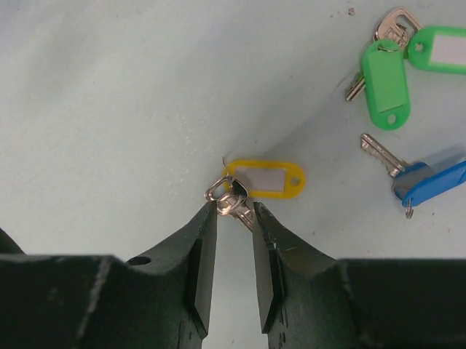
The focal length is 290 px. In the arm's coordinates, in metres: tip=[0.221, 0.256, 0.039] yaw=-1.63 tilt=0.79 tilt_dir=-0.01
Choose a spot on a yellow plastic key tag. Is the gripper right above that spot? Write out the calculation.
Yellow plastic key tag: pixel (272, 179)
Where the gripper would land: (236, 200)
Gap right in the picture ≈ 0.021 m
Gap up in the picture ≈ 0.012 m
Picture right, in the arm's axes = (cos(yaw), sin(yaw)) = (cos(-1.63), sin(-1.63)) = (-0.059, -0.998)
Picture up, in the arm's axes = (-sin(yaw), cos(yaw)) = (0.998, -0.059)
Move = gap right × picture right + gap up × picture up = 0.021 × (-0.059, -0.998) + 0.012 × (0.998, -0.059) = (0.011, -0.022) m
Target = tip + move = (0.221, 0.256) + (0.011, -0.022) = (0.232, 0.234) m
Length of the move = √(0.011² + (-0.022)²) = 0.025 m
Lined up (within 0.02 m)? 0.025 ≥ 0.02, so no
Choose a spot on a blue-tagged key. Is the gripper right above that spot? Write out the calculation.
Blue-tagged key: pixel (416, 183)
Where the gripper would land: (236, 200)
Gap right in the picture ≈ 0.101 m
Gap up in the picture ≈ 0.011 m
Picture right, in the arm's axes = (cos(yaw), sin(yaw)) = (cos(-1.63), sin(-1.63)) = (-0.059, -0.998)
Picture up, in the arm's axes = (-sin(yaw), cos(yaw)) = (0.998, -0.059)
Move = gap right × picture right + gap up × picture up = 0.101 × (-0.059, -0.998) + 0.011 × (0.998, -0.059) = (0.005, -0.101) m
Target = tip + move = (0.221, 0.256) + (0.005, -0.101) = (0.226, 0.155) m
Length of the move = √(0.005² + (-0.101)²) = 0.101 m
Lined up (within 0.02 m)? 0.101 ≥ 0.02, so no
